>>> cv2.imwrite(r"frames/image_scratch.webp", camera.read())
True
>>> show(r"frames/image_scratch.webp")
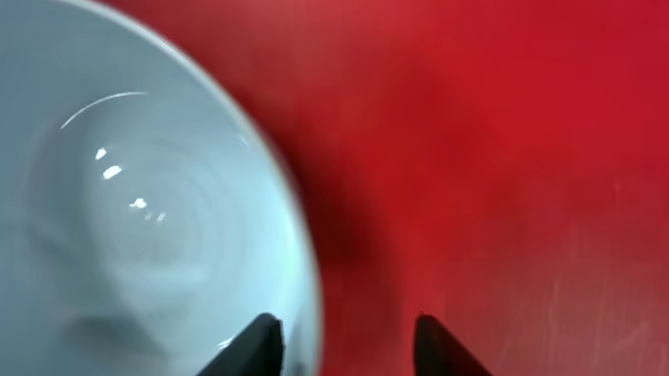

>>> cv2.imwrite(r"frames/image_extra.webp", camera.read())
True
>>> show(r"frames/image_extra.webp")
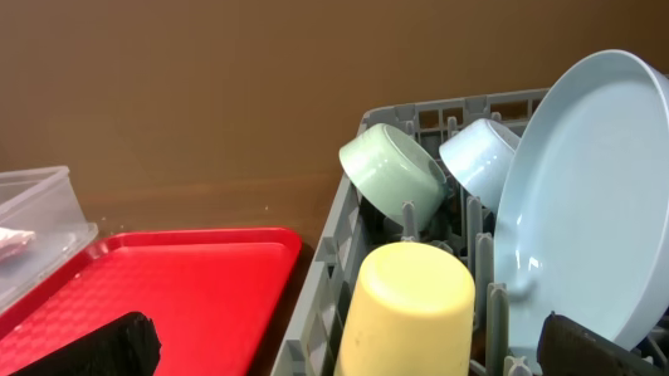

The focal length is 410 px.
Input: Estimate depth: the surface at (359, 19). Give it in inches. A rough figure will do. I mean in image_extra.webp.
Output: 21
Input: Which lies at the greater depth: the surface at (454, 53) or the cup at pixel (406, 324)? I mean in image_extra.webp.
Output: surface at (454, 53)
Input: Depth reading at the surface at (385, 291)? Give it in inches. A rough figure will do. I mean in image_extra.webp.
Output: 7
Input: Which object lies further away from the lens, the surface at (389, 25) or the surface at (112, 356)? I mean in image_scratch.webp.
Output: surface at (112, 356)
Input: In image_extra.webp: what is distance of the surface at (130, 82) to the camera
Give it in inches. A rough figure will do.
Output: 25
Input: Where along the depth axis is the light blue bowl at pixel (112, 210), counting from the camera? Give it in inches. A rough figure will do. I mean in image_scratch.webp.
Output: 5
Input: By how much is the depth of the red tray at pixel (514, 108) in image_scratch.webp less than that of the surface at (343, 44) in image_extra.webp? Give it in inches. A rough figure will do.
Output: 17
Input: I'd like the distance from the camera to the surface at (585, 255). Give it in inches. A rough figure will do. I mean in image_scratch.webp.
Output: 5
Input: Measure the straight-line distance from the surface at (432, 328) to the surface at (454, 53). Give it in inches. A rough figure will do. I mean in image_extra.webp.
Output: 17
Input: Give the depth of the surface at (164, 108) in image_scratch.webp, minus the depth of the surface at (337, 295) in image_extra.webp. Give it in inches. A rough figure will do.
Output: -7
